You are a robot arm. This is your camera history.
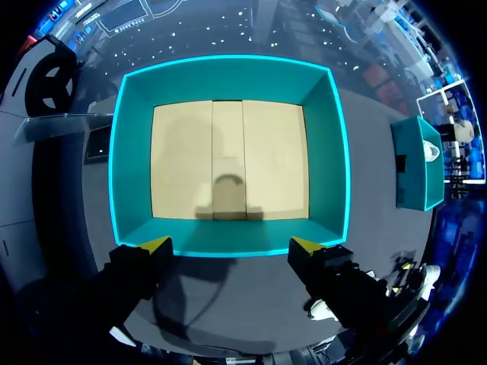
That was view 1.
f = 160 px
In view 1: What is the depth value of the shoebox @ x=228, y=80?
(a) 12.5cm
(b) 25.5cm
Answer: (b)
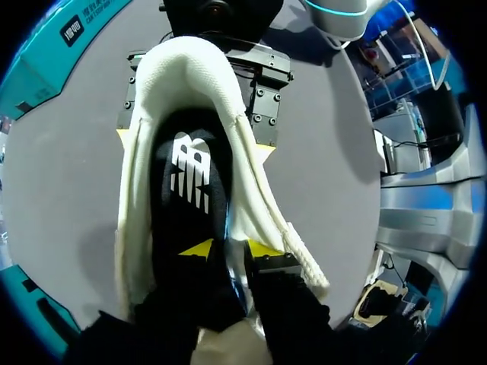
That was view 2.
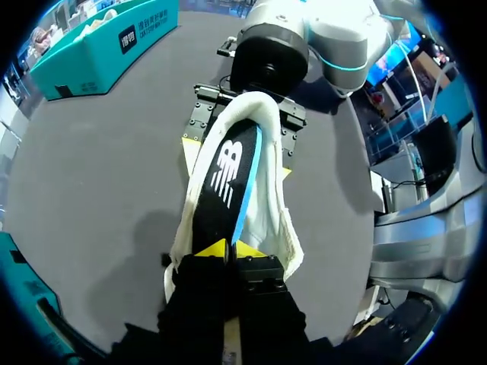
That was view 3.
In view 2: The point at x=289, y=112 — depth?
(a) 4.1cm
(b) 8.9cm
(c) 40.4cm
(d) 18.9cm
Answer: (d)
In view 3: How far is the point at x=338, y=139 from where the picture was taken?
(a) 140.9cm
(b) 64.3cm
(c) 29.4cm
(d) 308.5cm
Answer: (c)
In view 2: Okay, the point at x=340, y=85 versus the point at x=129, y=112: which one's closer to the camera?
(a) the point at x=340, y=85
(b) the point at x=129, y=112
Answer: (b)
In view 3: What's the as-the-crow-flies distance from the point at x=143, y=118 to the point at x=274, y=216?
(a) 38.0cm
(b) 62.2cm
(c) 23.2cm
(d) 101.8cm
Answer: (c)
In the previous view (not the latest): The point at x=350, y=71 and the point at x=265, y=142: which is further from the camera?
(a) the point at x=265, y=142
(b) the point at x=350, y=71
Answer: (b)
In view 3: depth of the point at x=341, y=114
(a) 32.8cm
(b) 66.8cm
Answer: (a)
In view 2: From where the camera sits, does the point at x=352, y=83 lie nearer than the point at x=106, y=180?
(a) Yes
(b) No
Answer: (b)
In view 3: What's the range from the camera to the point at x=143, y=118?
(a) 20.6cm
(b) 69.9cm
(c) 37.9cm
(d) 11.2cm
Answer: (a)
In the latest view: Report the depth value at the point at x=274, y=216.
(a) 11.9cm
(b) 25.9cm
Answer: (a)
